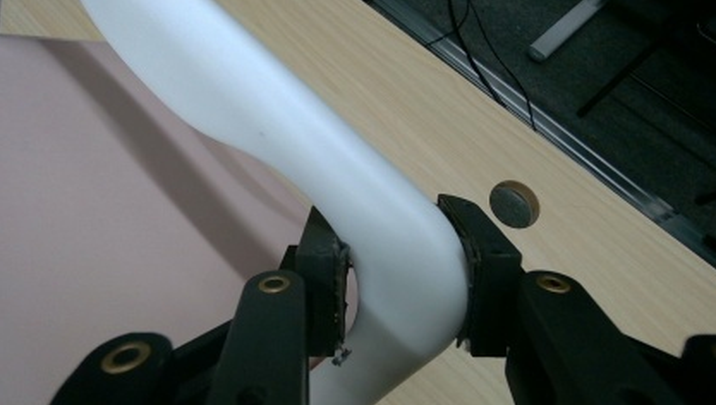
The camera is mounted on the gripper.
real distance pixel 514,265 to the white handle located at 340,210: 3.8 centimeters
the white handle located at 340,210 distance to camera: 8.2 centimeters
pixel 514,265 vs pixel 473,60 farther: pixel 473,60
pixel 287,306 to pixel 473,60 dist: 134.3 centimeters
